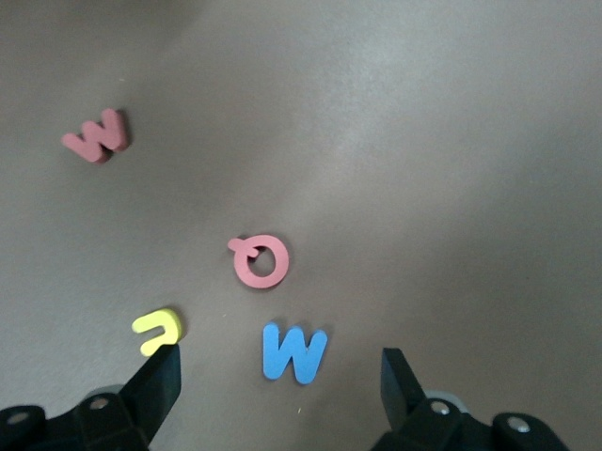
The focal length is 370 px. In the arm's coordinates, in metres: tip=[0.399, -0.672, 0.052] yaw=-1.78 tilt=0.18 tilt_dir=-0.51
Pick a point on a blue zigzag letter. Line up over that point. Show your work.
Blue zigzag letter: pixel (277, 357)
Going straight down, the gripper lands at: (282, 342)
Gap right in the image ≈ -0.003 m
Gap up in the image ≈ -0.008 m
Image right, in the arm's axes = (cos(yaw), sin(yaw)) = (cos(-1.78), sin(-1.78)) = (-0.208, -0.978)
Image up, in the arm's axes = (-sin(yaw), cos(yaw)) = (0.978, -0.208)
Move = gap right × image right + gap up × image up = -0.003 × (-0.208, -0.978) + (-0.008) × (0.978, -0.208) = (-0.007, 0.005) m
New position = tip + move = (0.399, -0.672) + (-0.007, 0.005) = (0.392, -0.667) m
Distance to move = √((-0.007)² + 0.005²) = 0.009 m
Lined up before the move (within 0.02 m)? 0.009 < 0.02, so yes
